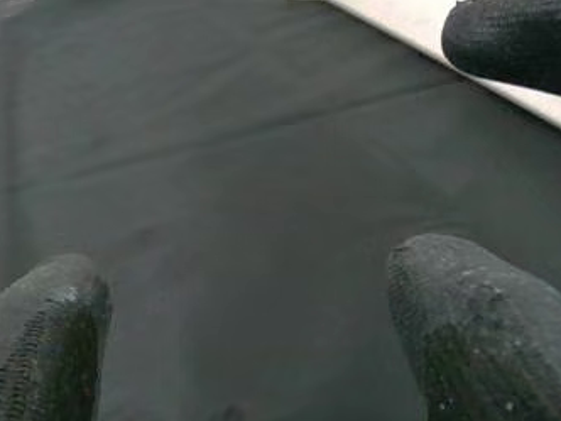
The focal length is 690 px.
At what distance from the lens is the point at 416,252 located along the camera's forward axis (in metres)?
0.096

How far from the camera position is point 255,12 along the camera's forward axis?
1.655ft

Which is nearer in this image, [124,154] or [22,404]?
[22,404]

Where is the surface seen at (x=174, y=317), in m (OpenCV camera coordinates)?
(-0.037, 0.037, 0.239)

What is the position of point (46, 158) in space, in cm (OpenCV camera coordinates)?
(-12.3, -2.7, 35.3)

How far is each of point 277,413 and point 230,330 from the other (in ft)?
0.126

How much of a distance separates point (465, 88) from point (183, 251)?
0.178 m

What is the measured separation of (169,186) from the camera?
0.315m

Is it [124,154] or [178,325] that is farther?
[124,154]

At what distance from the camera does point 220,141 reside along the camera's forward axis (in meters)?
0.347

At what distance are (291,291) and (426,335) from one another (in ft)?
0.534

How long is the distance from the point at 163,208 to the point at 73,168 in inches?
2.71

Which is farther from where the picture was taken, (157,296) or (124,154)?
(124,154)

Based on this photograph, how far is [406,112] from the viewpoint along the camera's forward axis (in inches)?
13.65

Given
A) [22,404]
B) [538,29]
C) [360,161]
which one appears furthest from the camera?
[360,161]

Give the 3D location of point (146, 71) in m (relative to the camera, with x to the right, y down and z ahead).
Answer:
(-0.086, -0.089, 0.438)

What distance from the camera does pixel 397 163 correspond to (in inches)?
12.23

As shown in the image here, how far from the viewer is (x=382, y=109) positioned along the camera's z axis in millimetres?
353

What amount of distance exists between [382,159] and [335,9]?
0.207 metres

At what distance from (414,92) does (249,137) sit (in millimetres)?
90

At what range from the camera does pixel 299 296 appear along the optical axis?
9.50 inches

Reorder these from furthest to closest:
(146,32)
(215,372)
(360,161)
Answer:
(146,32)
(360,161)
(215,372)

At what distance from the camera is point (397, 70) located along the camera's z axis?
38.8 cm
